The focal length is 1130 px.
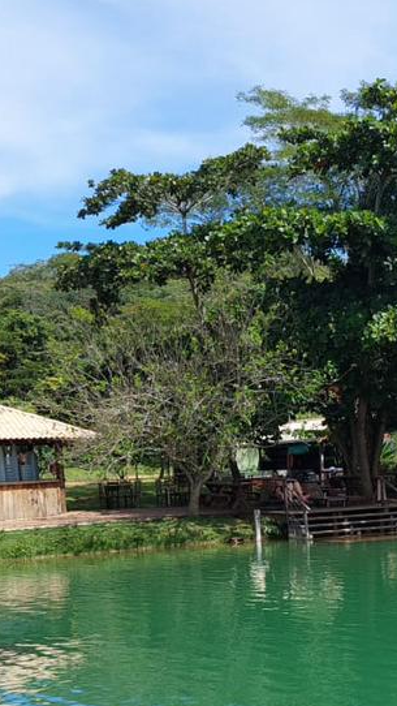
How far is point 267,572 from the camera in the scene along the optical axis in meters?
22.9

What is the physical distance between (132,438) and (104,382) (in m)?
1.99

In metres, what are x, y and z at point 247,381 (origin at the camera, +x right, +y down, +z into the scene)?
(1.34, 0.77, 30.51)

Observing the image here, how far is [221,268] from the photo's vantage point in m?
32.8

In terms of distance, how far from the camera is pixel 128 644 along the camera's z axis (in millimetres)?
15579

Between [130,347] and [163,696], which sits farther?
[130,347]

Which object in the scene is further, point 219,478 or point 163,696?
point 219,478

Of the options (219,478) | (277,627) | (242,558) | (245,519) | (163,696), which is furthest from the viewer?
(219,478)

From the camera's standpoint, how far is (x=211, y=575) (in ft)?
74.6

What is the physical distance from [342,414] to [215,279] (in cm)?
560

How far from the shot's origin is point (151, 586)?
841 inches

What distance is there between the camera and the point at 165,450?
30.3 m

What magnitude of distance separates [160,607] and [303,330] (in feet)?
39.2

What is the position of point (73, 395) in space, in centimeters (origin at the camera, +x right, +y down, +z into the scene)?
(-397, 137, 3624)

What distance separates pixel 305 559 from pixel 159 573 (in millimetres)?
3541

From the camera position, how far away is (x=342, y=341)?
28446mm

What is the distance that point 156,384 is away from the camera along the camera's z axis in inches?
1177

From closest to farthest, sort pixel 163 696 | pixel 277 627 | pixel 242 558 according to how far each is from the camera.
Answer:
pixel 163 696 < pixel 277 627 < pixel 242 558

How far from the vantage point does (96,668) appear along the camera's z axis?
1395 cm

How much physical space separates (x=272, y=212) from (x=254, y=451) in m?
14.7

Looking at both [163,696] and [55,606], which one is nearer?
[163,696]

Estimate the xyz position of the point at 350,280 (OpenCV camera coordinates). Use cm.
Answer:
(414, -195, 3079)

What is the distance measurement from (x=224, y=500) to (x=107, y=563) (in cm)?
961
